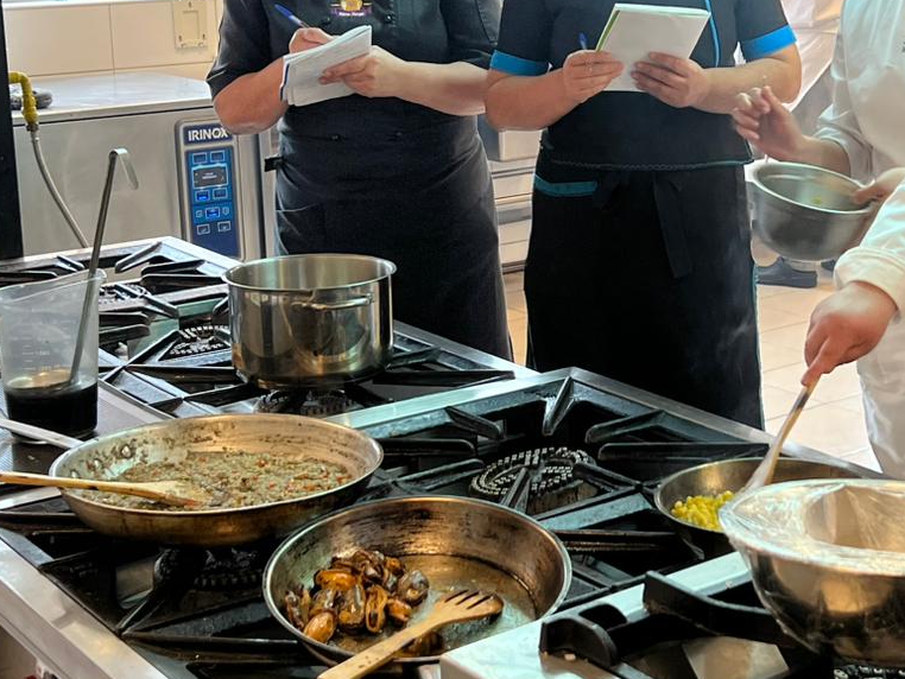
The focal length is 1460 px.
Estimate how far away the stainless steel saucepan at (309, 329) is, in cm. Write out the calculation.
Endpoints: (229, 322), (393, 322)
Physical size ≈ 19.7 cm
Size in the image = 393 - 229 = 164 px
Distance from the camera = focal length * physical size / size in the image = 1460 * 19.7 / 164 = 175.4 cm
